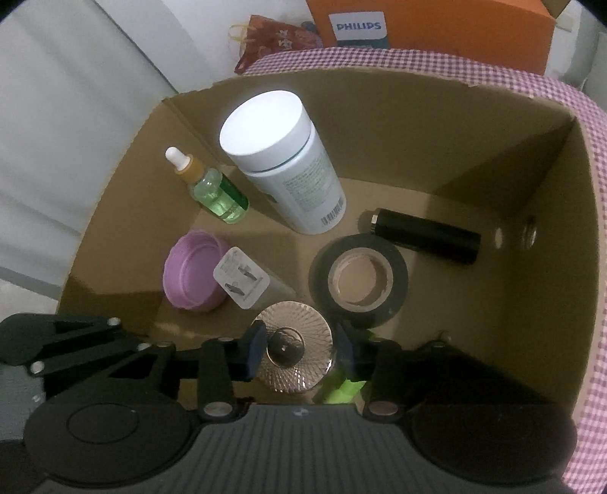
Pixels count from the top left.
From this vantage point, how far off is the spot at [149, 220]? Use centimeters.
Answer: The spot at [149, 220] is at a depth of 22.5 cm.
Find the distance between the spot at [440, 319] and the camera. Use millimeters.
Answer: The range from the camera to the spot at [440, 319] is 170 mm.
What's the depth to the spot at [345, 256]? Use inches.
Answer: The spot at [345, 256] is at a depth of 7.6 in.
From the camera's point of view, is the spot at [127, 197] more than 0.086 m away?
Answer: Yep.
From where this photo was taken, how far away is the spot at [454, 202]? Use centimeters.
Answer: The spot at [454, 202] is at a depth of 18.9 cm.
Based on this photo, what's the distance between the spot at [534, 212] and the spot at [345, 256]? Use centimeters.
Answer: The distance separating the spot at [534, 212] and the spot at [345, 256] is roughly 13.4 cm.
